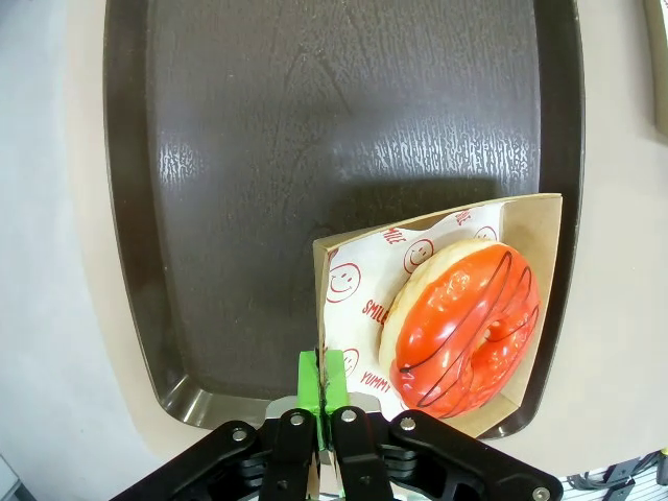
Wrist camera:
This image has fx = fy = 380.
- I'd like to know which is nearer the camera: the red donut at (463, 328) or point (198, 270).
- The red donut at (463, 328)
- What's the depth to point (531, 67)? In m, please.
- Around 0.183 m
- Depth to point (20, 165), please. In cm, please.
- Around 24.1 cm
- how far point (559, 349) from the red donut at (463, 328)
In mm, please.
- Around 152 mm
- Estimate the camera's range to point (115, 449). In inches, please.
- Around 14.6 in
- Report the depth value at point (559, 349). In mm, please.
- Around 241 mm
